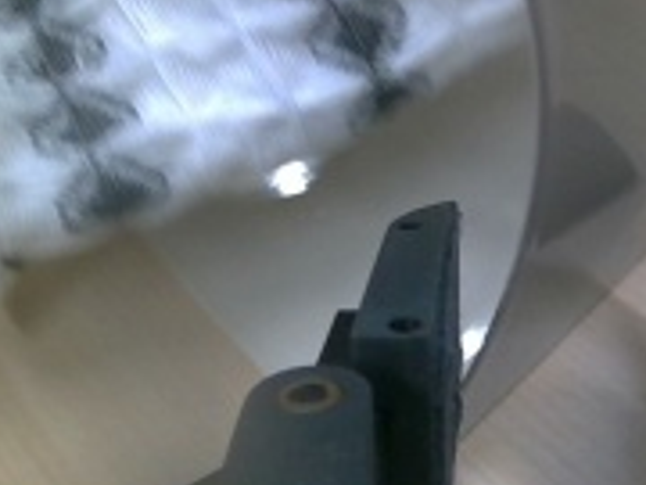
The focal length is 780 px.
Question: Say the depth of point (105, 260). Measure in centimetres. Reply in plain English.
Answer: The z-distance from the camera to point (105, 260) is 14.4 cm.

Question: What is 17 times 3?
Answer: It's 51.

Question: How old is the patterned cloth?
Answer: Can't tell from the photo.

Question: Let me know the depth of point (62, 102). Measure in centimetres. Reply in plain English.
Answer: The camera's distance to point (62, 102) comes out to 9.7 cm.

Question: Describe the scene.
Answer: A dark gripper part reaches in from the bottom, over a pale wood-like surface. Behind it is a smooth, shiny object with a curved edge, and a white cloth with dark patterns is at the upper left. The image is rather blurry.

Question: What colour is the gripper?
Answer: The gripper is dark grey, almost black.

